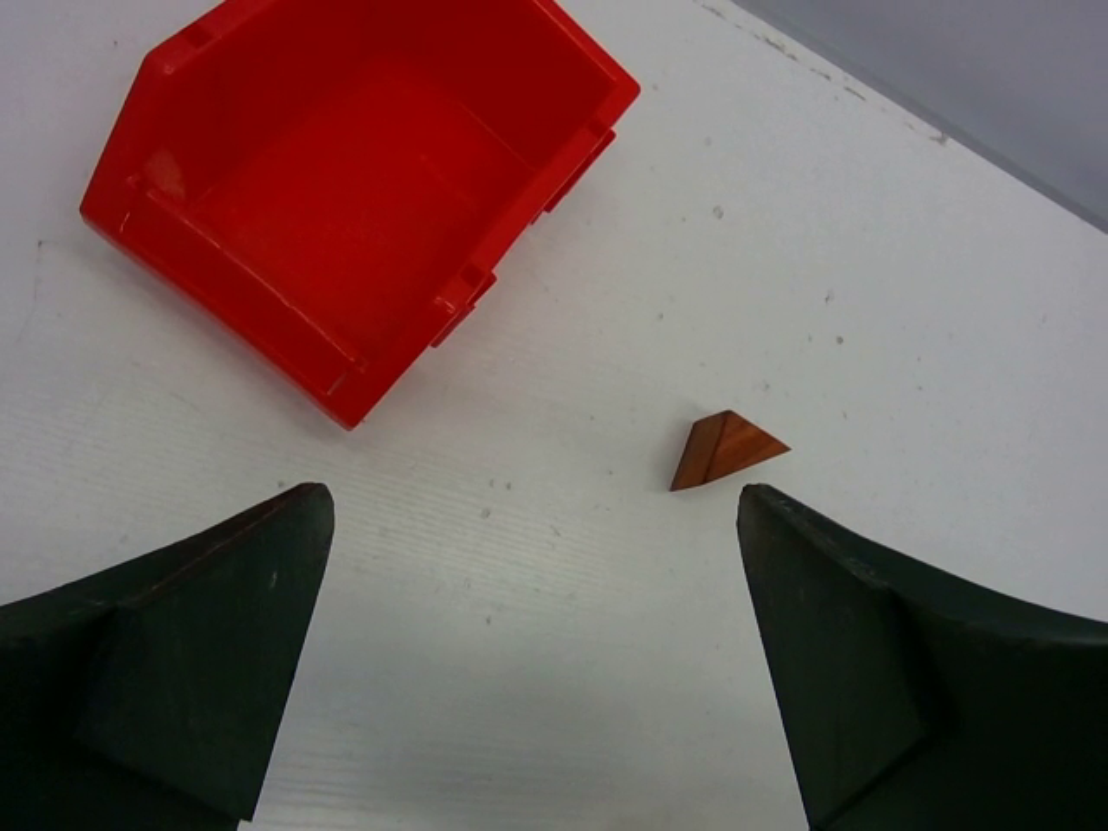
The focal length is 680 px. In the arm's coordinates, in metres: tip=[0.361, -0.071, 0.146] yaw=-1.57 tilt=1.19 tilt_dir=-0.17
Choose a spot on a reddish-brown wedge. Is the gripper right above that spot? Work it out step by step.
Reddish-brown wedge: pixel (724, 445)
Spot straight below the gripper: (401, 581)
Gap right in the image ≈ 0.142 m
Gap up in the image ≈ 0.066 m
Image right, in the arm's axes = (cos(yaw), sin(yaw)) = (cos(-1.57), sin(-1.57)) = (0.001, -1.000)
Image up, in the arm's axes = (-sin(yaw), cos(yaw)) = (1.000, 0.001)
Move = gap right × image right + gap up × image up = 0.142 × (0.001, -1.000) + 0.066 × (1.000, 0.001) = (0.066, -0.142) m
Goal = tip + move = (0.361, -0.071) + (0.066, -0.142) = (0.427, -0.213) m
Distance to move = √(0.066² + (-0.142)²) = 0.157 m
Lined up (within 0.02 m)? 0.157 ≥ 0.02, so no
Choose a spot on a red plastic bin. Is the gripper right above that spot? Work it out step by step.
Red plastic bin: pixel (329, 165)
Spot straight below the gripper: (401, 581)
Gap right in the image ≈ -0.048 m
Gap up in the image ≈ 0.176 m
Image right, in the arm's axes = (cos(yaw), sin(yaw)) = (cos(-1.57), sin(-1.57)) = (0.001, -1.000)
Image up, in the arm's axes = (-sin(yaw), cos(yaw)) = (1.000, 0.001)
Move = gap right × image right + gap up × image up = -0.048 × (0.001, -1.000) + 0.176 × (1.000, 0.001) = (0.176, 0.048) m
Goal = tip + move = (0.361, -0.071) + (0.176, 0.048) = (0.537, -0.023) m
Distance to move = √(0.176² + 0.048²) = 0.182 m
Lined up (within 0.02 m)? 0.182 ≥ 0.02, so no
